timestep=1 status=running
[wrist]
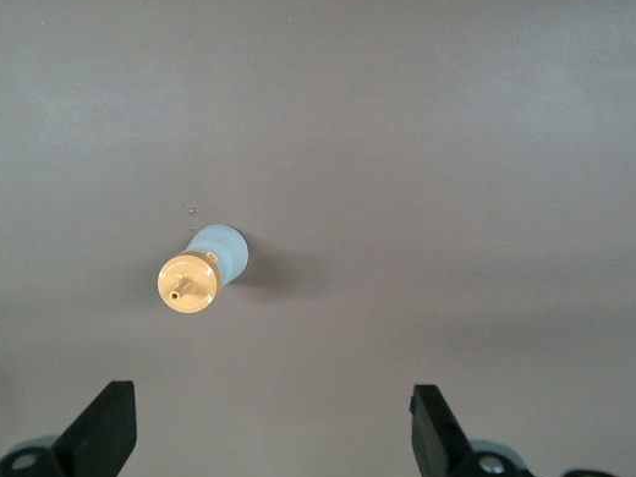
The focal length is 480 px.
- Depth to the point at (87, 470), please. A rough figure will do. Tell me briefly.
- Close to 119 millimetres.
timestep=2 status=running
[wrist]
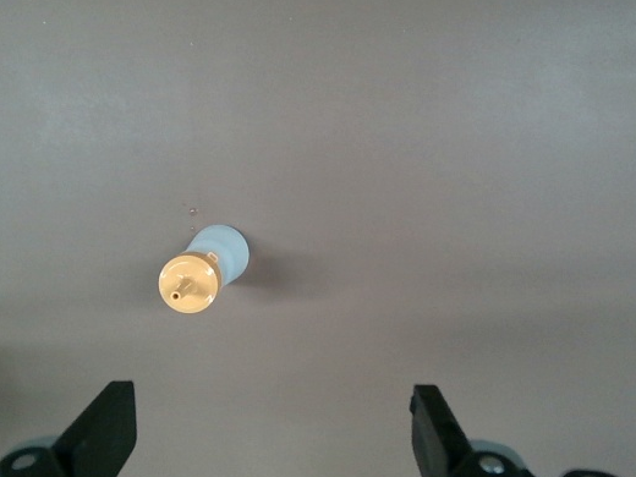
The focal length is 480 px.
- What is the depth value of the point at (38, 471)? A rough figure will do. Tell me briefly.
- Looks like 103 millimetres.
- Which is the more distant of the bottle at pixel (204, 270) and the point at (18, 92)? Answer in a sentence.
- The point at (18, 92) lies farther out.
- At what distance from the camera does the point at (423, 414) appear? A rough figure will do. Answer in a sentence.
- I'd say 135 millimetres.
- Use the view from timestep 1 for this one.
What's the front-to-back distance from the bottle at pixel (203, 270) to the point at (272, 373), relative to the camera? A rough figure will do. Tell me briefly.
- Just about 182 millimetres.
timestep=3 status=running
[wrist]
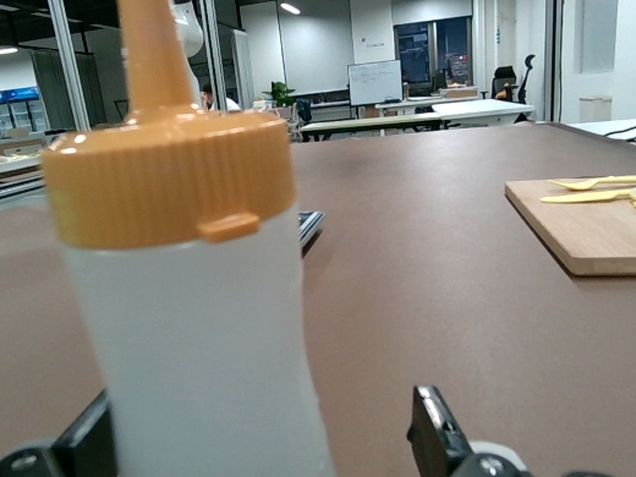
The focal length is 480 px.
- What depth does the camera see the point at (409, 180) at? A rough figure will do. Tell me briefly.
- 846 millimetres from the camera.
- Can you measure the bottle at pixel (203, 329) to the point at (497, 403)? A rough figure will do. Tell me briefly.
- Around 207 millimetres.
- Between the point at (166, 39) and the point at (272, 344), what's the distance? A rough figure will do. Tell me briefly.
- About 64 millimetres apart.
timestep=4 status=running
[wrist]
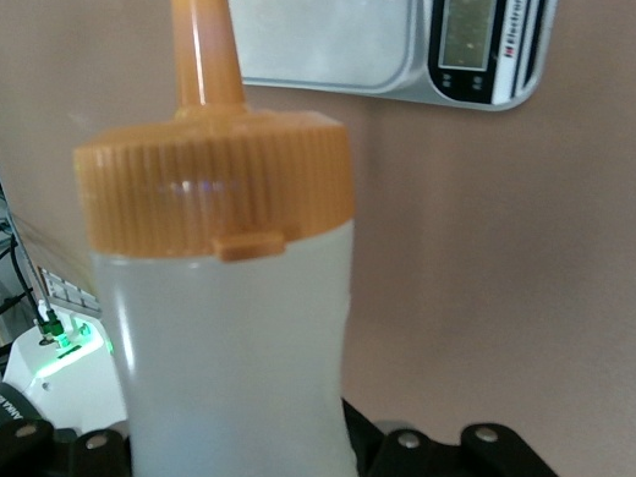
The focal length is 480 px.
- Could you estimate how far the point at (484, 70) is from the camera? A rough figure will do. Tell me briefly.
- Close to 213 millimetres.
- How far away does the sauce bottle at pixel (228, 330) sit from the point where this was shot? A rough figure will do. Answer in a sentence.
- The depth is 80 millimetres.
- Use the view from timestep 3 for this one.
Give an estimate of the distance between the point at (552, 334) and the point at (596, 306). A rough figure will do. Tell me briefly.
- ~57 millimetres
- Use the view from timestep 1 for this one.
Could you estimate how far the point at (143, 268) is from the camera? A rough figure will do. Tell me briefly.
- Estimated at 577 millimetres.
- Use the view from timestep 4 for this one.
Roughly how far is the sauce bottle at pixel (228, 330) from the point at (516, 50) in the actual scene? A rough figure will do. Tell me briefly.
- roughly 186 millimetres
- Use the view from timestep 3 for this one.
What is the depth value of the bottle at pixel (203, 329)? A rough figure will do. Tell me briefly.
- 86 millimetres, roughly.
